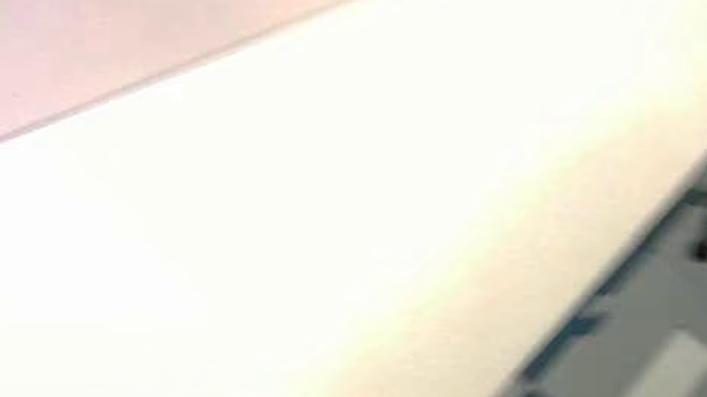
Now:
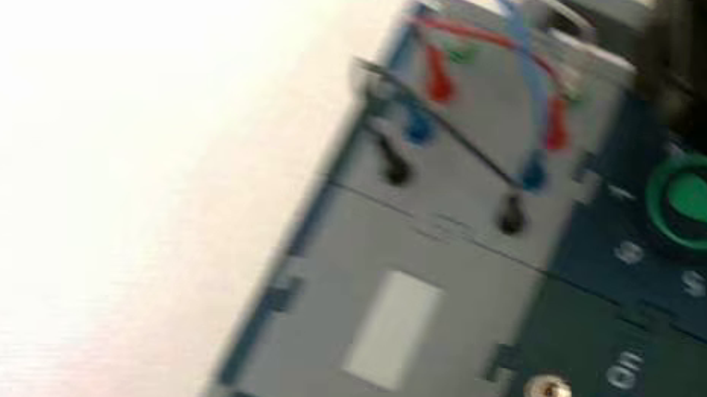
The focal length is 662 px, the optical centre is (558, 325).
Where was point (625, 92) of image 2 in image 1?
out of view
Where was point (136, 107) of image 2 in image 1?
[469, 150]
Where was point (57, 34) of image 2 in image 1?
[425, 83]
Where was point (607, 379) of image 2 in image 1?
out of view
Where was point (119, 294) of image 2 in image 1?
[417, 290]
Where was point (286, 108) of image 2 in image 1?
[587, 180]
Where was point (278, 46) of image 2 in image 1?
[592, 131]
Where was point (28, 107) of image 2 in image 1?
[389, 130]
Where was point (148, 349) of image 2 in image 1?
[428, 341]
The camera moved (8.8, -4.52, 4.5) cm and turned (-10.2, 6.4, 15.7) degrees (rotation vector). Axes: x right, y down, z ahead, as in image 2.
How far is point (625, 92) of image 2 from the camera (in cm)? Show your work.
Same point in image 1: out of view, so can't triangulate
Depth: about 31.2 cm
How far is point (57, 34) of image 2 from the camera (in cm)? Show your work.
Same point in image 1: (425, 83)
Lens distortion: too large to triangulate
Depth: about 36.8 cm
